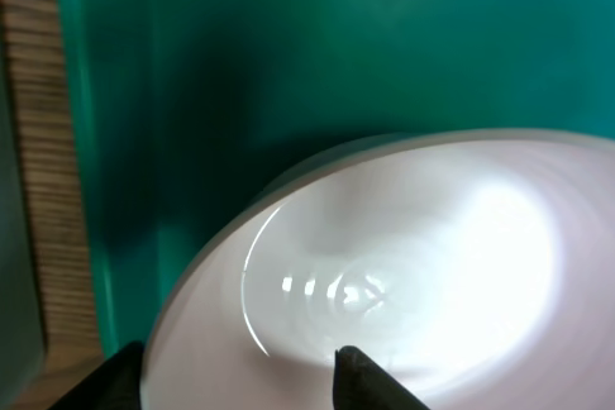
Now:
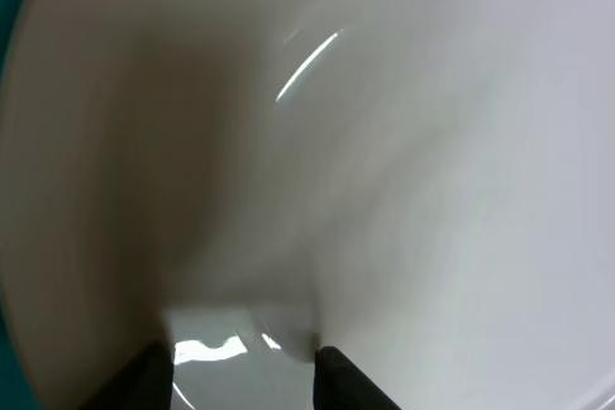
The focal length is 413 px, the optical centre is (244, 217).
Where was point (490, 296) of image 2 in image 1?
out of view
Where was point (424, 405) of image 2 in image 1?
out of view
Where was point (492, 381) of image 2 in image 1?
out of view
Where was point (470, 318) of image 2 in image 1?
out of view
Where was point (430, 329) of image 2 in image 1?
out of view
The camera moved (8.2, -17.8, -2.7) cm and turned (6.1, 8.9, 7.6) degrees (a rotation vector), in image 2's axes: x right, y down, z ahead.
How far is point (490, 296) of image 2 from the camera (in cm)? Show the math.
In image 1: out of view, so can't triangulate
Depth ≈ 11.2 cm
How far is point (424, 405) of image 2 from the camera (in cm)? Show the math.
In image 1: out of view, so can't triangulate
Depth ≈ 11.1 cm
